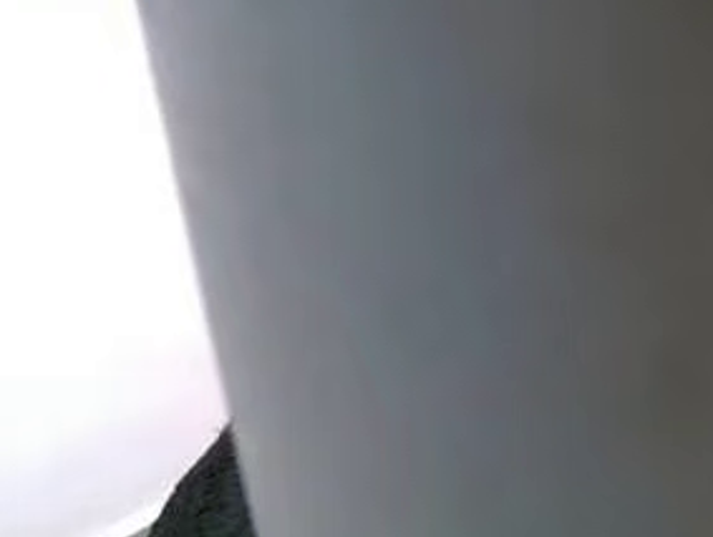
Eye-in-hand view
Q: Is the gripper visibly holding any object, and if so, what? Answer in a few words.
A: No held object visible
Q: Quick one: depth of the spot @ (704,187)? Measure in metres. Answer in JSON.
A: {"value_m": 0.044}
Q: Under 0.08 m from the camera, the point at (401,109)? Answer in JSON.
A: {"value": true}
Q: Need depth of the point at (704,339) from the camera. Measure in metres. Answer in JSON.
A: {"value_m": 0.047}
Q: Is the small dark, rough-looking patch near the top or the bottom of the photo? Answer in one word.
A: Bottom
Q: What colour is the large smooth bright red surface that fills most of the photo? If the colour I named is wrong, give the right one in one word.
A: Grey
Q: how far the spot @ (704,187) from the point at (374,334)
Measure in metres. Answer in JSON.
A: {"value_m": 0.018}
